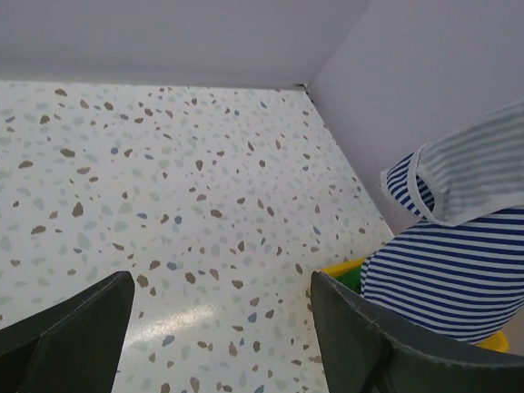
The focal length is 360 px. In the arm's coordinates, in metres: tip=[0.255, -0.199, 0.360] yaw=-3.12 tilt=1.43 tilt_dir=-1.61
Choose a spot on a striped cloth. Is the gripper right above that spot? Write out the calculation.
Striped cloth: pixel (453, 280)
Spot straight below the gripper: (111, 390)
Error right in the picture ≈ 0.334 m
Error up in the picture ≈ 0.105 m
Picture right, in the arm's axes = (cos(yaw), sin(yaw)) = (cos(-3.12), sin(-3.12)) = (-1.000, -0.022)
Picture up, in the arm's axes = (-sin(yaw), cos(yaw)) = (0.022, -1.000)
Move = error right × picture right + error up × picture up = 0.334 × (-1.000, -0.022) + 0.105 × (0.022, -1.000) = (-0.332, -0.112) m
Goal = tip + move = (0.255, -0.199) + (-0.332, -0.112) = (-0.077, -0.311) m
Length of the move = √((-0.332)² + (-0.112)²) = 0.350 m
Lined up (within 0.02 m)? 0.350 ≥ 0.02, so no
